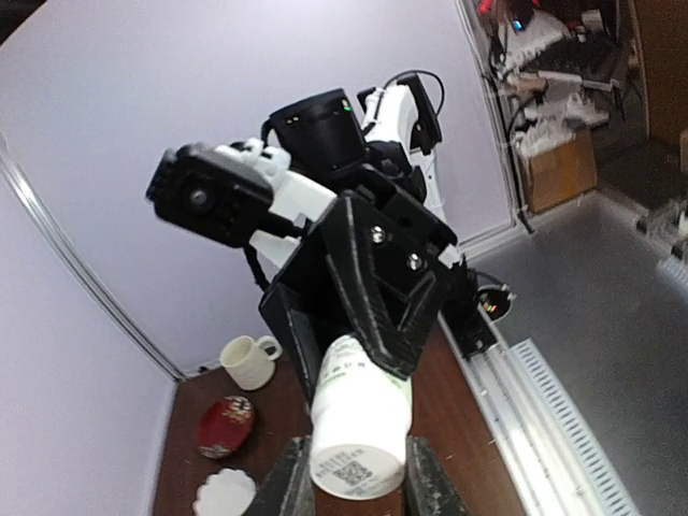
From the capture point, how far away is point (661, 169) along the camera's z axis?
6.019ft

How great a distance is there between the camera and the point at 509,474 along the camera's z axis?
41.8 centimetres

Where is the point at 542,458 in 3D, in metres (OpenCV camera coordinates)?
(0.263, 0.265, 0.412)

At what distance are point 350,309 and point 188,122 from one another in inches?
26.33

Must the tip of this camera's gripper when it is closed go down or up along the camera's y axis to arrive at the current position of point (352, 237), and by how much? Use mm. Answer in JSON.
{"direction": "up", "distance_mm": 65}

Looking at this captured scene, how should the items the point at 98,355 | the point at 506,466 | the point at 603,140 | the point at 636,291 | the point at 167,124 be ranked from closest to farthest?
the point at 506,466 → the point at 636,291 → the point at 167,124 → the point at 98,355 → the point at 603,140

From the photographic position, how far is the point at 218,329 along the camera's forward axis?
89.8 centimetres

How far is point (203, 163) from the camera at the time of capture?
0.134 m

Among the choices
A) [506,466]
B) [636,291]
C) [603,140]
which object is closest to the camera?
[506,466]

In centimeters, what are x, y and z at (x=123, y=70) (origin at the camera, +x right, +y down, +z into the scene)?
(-45.2, -38.7, 53.8)

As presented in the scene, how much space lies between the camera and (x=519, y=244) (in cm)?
77.3

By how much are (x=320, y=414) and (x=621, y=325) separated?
2.061 feet

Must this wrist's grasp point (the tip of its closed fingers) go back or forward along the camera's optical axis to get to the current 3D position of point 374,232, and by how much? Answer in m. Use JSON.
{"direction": "forward", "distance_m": 0.056}

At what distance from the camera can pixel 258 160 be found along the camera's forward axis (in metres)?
0.163

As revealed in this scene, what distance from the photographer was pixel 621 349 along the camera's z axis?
1.542 ft

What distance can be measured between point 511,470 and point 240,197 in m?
0.495

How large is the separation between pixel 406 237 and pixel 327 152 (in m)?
0.098

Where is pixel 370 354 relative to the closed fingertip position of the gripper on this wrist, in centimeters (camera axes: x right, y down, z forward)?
(0.4, -2.8, 1.2)

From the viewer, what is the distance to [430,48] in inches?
23.92

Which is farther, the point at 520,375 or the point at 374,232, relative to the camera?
the point at 520,375

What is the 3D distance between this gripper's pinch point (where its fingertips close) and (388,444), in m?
0.021

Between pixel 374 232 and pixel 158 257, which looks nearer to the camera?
pixel 374 232

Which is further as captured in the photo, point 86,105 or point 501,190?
point 501,190

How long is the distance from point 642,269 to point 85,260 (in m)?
1.249

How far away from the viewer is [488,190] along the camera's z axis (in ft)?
2.591

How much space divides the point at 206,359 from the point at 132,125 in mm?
650

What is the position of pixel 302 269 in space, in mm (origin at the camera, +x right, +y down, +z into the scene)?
(-24, 0, 170)
